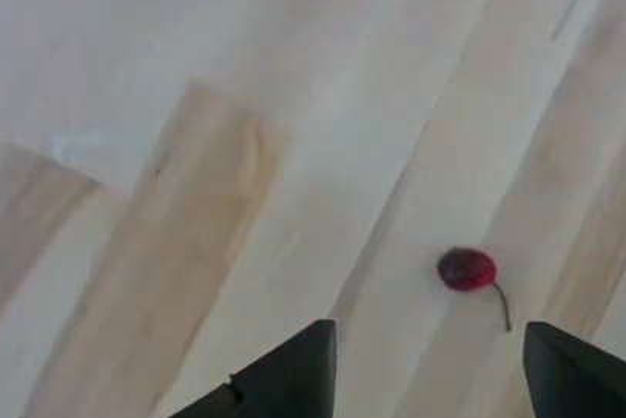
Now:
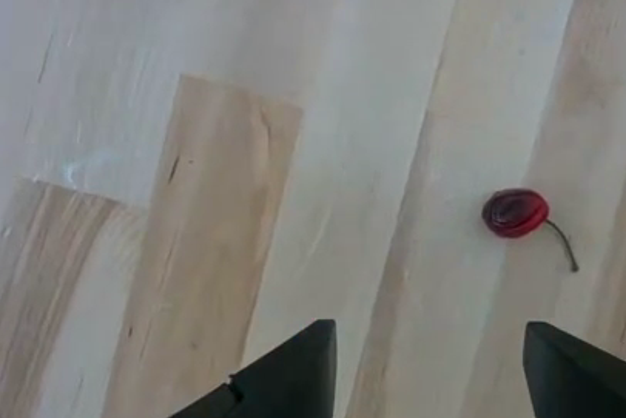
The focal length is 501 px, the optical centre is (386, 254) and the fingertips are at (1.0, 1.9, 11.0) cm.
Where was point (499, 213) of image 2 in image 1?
[452, 267]
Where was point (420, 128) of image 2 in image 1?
[397, 176]
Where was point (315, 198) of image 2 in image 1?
[289, 218]
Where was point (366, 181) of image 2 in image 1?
[339, 213]
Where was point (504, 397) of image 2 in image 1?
out of view
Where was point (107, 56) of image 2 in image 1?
[121, 46]
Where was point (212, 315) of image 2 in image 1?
[168, 307]
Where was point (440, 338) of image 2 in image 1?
[376, 370]
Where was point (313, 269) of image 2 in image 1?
[274, 283]
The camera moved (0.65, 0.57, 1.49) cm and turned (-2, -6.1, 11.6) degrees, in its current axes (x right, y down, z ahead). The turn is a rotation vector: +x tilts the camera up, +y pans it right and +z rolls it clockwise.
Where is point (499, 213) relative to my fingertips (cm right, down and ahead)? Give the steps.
Match in image 1: (452, 267)
Lens distortion: small
Corrected for the turn = (452, 267) rotated by (2, 6.1, -11.6) degrees = (506, 230)
Shift in y = 230 − 213 = 17 px
Pixels from centre = 230 − 254 = -24 px
Depth = (focal length × move down − pixels from centre × move ahead) ÷ shift = (501 × 0.57 − (-24) × 1.49) ÷ 17 = (285.57 − (-35.76)) ÷ 17 = 321.33 ÷ 17 = 18.9 cm
Right of the camera = (x − centre x) × depth ÷ focal length = (499 − 386) × 18.9 ÷ 501 = 4.3 cm
Down from the camera = (y − centre y) × depth ÷ focal length = (213 − 254) × 18.9 ÷ 501 = -1.5 cm
From the fingertips = (right, down, depth) − fingertips = (4.3, -1.5, 18.9) − (1.0, 1.9, 11.0) = (3.3, -3.4, 7.9) cm
Between the fingers? no
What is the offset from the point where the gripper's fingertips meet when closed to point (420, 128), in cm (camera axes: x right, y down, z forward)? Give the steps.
Match in image 1: (397, 176)
Lens distortion: small
Corrected for the turn = (397, 176) rotated by (2, 6.1, -11.6) degrees = (433, 151)
Shift in y = 151 − 128 = 23 px
Pixels from centre = 151 − 254 = -103 px
Depth = (focal length × move down − pixels from centre × move ahead) ÷ shift = (501 × 0.57 − (-103) × 1.49) ÷ 23 = (285.57 − (-153.47)) ÷ 23 = 439.04 ÷ 23 = 19.1 cm
Right of the camera = (x − centre x) × depth ÷ focal length = (420 − 386) × 19.1 ÷ 501 = 1.3 cm
Down from the camera = (y − centre y) × depth ÷ focal length = (128 − 254) × 19.1 ÷ 501 = -4.8 cm
From the fingertips = (right, down, depth) − fingertips = (1.3, -4.8, 19.1) − (1.0, 1.9, 11.0) = (0.3, -6.7, 8.1) cm
Between the fingers? no
